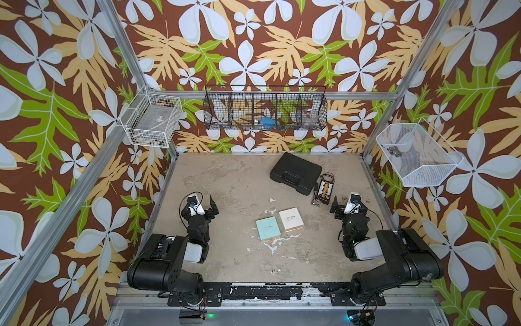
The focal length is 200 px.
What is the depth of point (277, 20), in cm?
73.1
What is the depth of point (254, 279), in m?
0.803
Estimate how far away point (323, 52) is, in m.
0.816
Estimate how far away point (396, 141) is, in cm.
99.2
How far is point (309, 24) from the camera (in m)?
0.744
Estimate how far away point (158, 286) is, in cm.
43.3
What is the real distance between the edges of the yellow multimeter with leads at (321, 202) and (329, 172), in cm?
20.5
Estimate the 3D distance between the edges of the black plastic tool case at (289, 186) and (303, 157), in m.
0.194
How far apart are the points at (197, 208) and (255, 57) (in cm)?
66.5
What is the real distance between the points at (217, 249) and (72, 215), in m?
0.511
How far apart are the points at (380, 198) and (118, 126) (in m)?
1.267
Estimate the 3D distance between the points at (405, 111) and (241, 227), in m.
0.936
